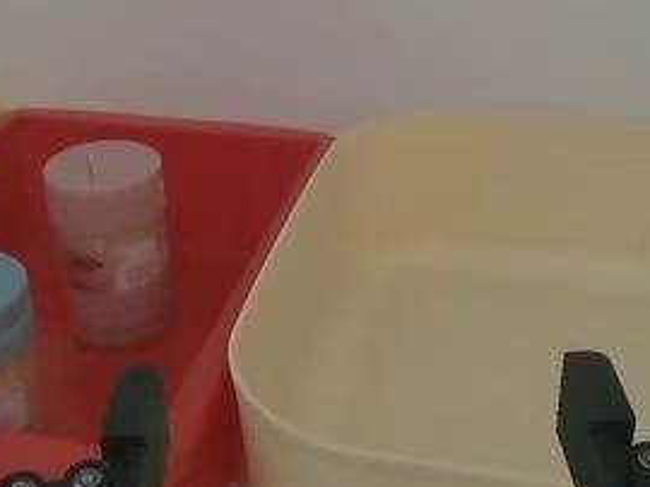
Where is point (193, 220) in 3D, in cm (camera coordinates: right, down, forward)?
(-6.8, -1.2, 49.3)

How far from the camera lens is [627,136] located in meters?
0.46

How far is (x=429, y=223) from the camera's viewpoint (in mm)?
489

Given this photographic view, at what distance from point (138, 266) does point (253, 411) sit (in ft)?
0.49

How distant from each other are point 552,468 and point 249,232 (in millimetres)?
197

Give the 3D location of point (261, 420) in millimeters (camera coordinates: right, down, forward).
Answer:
(-18, 49, 272)

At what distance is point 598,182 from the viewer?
0.47 metres

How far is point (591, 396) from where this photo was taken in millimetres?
159

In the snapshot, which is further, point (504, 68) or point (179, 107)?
point (179, 107)

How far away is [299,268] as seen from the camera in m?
0.38

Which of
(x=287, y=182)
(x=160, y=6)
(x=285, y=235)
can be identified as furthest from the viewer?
(x=160, y=6)

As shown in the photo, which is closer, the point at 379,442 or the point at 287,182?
the point at 379,442

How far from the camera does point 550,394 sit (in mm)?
402

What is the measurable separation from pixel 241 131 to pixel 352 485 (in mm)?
246

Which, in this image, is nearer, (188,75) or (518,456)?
(518,456)

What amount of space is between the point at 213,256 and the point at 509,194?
154mm

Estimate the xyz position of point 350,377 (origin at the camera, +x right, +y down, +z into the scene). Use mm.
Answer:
(11, 56, 410)

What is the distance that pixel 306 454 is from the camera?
263mm

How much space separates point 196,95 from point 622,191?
0.799ft

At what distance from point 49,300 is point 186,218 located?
0.08 metres

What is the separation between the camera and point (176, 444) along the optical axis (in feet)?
0.89

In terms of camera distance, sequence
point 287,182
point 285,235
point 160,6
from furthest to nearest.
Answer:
point 160,6
point 287,182
point 285,235

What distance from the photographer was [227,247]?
495 mm
